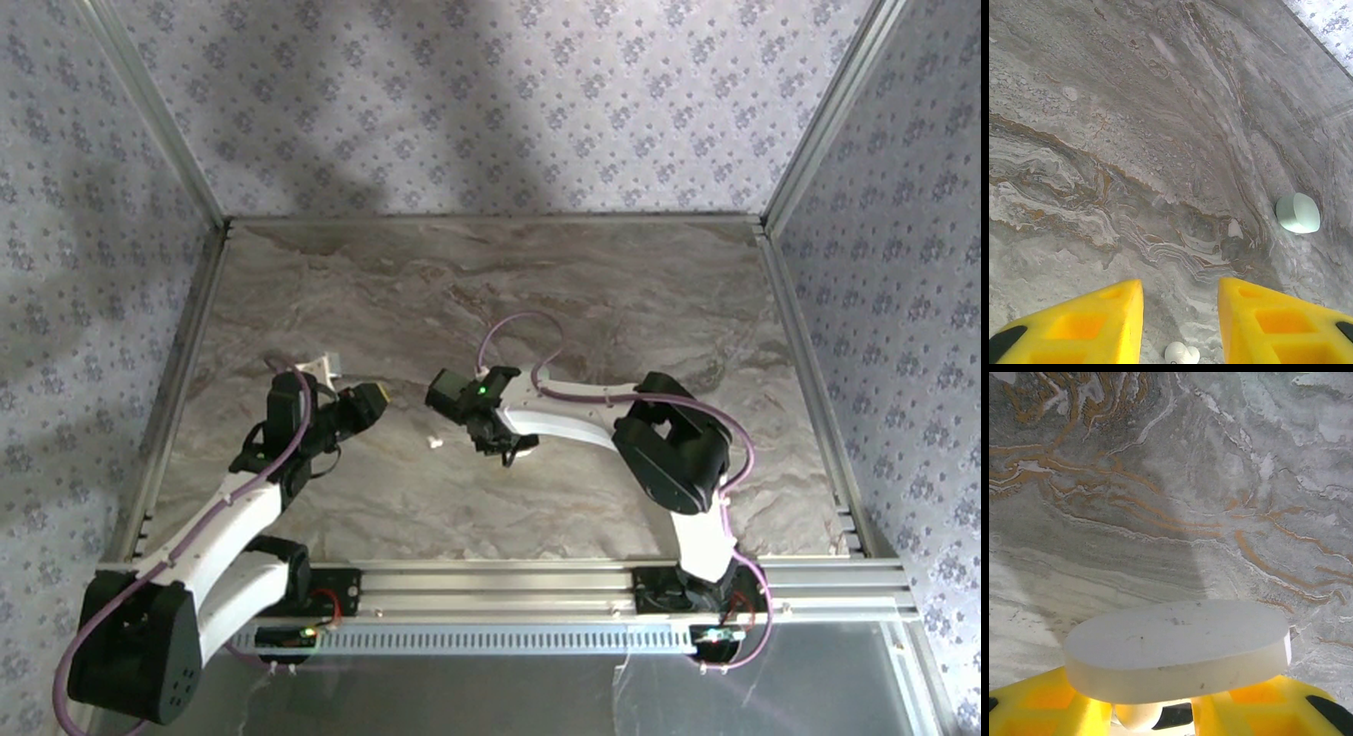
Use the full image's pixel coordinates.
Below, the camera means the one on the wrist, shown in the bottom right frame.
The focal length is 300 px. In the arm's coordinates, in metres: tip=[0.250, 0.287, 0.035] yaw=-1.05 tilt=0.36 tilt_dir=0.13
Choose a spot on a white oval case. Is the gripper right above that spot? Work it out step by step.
White oval case: pixel (1178, 649)
Where the gripper would land: (1143, 640)
Offset right in the picture ≈ 0.002 m
Offset up in the picture ≈ 0.017 m, ignoring height (the point only appears below the landing spot because of the viewpoint)
Picture right, in the arm's axes = (cos(yaw), sin(yaw)) = (cos(-1.05), sin(-1.05)) = (0.498, -0.867)
Picture up, in the arm's axes = (-sin(yaw), cos(yaw)) = (0.867, 0.498)
Move = offset right · picture right + offset up · picture up = 0.002 · (0.498, -0.867) + 0.017 · (0.867, 0.498) = (0.016, 0.007) m
Goal = tip + move = (0.250, 0.287) + (0.016, 0.007) = (0.266, 0.294) m
Distance to move = √(0.016² + 0.007²) = 0.017 m
Lined up (within 0.02 m)? 0.017 < 0.02, so yes
